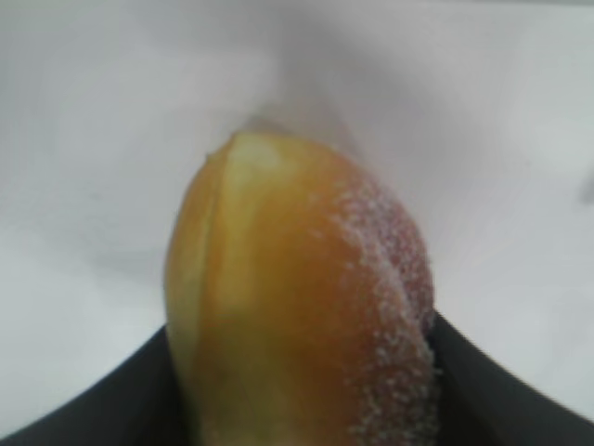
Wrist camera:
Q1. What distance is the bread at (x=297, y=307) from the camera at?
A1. That's 6.9 centimetres.

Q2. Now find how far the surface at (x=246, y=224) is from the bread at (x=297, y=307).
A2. 1.5 centimetres

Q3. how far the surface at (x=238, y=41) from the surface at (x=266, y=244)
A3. Around 4.7 centimetres.

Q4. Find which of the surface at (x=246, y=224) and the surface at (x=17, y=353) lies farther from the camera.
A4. The surface at (x=17, y=353) is deeper.

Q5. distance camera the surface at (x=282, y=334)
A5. Depth: 6.8 centimetres.

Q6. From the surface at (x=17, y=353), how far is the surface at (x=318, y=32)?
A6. I'd say 13.6 centimetres.

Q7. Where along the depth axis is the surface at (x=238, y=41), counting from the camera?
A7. Roughly 9.4 centimetres.

